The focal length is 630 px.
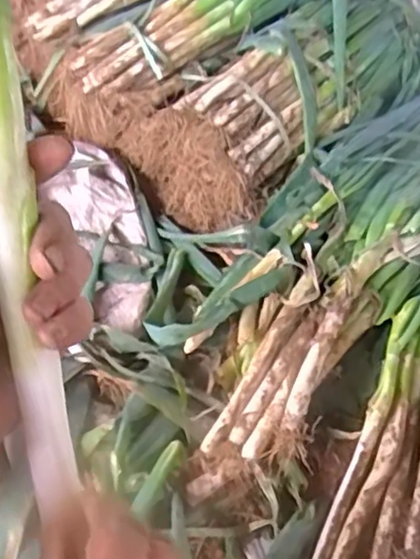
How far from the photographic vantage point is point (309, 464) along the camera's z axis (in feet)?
2.735

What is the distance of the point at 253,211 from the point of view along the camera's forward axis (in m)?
1.222

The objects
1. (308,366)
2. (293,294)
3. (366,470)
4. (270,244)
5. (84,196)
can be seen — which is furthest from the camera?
(84,196)

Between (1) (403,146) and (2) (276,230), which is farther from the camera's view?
(1) (403,146)

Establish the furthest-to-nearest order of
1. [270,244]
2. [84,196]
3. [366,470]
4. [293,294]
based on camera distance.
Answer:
[84,196], [270,244], [293,294], [366,470]

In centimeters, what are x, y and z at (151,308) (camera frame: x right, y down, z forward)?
(-8.9, 4.5, 96.4)

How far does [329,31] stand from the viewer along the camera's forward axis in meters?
1.323

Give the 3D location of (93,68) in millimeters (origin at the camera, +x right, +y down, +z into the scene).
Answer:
(-247, -448, 1343)

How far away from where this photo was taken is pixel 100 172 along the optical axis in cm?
121.2

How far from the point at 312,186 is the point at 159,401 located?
19.65 inches

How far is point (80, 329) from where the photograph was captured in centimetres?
26.7

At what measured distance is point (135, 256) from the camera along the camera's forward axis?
3.550ft

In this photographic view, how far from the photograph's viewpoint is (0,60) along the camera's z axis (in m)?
0.264

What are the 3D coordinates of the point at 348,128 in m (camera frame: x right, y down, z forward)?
(0.290, -0.316, 1.315)

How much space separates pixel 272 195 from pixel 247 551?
2.305 ft

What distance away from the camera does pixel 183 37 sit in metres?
1.316

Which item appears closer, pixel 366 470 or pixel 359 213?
pixel 366 470

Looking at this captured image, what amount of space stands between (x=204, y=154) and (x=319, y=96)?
11.69 inches

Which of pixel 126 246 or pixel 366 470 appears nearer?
pixel 366 470

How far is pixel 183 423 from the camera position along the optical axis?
2.755ft

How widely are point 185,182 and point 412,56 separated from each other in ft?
2.060

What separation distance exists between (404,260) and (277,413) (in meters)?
0.364

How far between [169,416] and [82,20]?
1.007 meters
